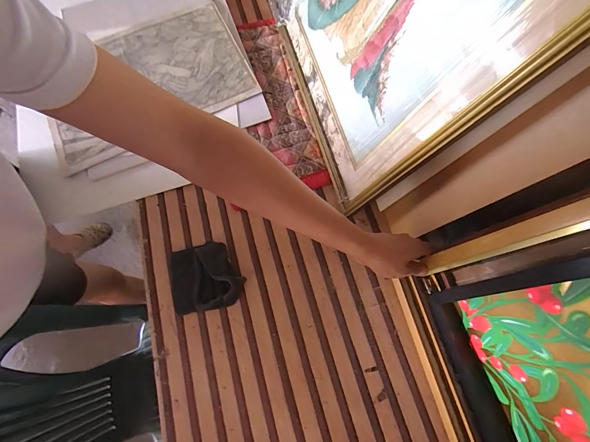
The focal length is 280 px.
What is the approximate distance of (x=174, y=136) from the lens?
26.9 cm

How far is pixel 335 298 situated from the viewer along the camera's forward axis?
0.519m

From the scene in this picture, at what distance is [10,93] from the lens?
201 millimetres

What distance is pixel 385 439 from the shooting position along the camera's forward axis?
44.9cm

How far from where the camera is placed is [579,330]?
30.9 centimetres

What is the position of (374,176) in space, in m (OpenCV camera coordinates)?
(0.137, -0.077, 0.481)

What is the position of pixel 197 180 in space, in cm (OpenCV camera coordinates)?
(-10.7, -4.5, 30.8)

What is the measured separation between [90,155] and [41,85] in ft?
1.672

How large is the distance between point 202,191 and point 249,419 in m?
0.426

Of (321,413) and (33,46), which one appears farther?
(321,413)

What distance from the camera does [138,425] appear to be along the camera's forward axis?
707 millimetres

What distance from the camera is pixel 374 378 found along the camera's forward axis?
47.4 cm

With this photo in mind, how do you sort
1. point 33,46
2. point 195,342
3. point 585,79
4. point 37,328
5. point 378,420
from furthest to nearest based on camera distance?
1. point 37,328
2. point 195,342
3. point 378,420
4. point 585,79
5. point 33,46

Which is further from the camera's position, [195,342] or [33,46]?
[195,342]

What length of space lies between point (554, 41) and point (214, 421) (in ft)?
2.135

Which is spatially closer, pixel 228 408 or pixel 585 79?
pixel 585 79

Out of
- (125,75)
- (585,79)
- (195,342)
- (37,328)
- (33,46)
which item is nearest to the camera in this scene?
(33,46)

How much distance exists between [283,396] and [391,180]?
1.337 ft

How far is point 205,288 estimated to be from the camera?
1.686ft

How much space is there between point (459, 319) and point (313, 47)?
601 mm

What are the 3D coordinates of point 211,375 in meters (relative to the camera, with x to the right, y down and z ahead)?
(-0.145, 0.271, 0.489)

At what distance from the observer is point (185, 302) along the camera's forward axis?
20.12 inches

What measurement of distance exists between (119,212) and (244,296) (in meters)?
1.174
